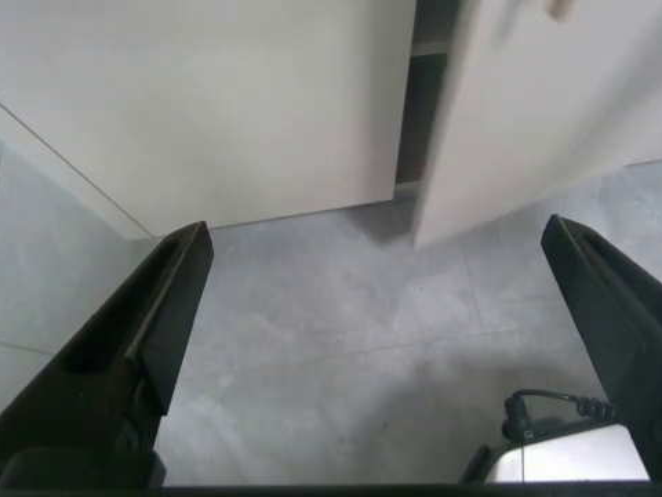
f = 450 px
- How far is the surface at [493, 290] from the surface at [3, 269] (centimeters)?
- 68 centimeters.
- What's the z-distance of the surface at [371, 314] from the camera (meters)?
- 0.75 meters.
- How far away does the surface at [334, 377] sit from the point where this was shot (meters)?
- 0.72 meters.
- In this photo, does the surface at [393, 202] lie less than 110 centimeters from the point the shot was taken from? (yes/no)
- Yes.
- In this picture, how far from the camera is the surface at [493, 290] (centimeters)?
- 77 centimeters.
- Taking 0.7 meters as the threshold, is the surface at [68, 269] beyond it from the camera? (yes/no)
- No.
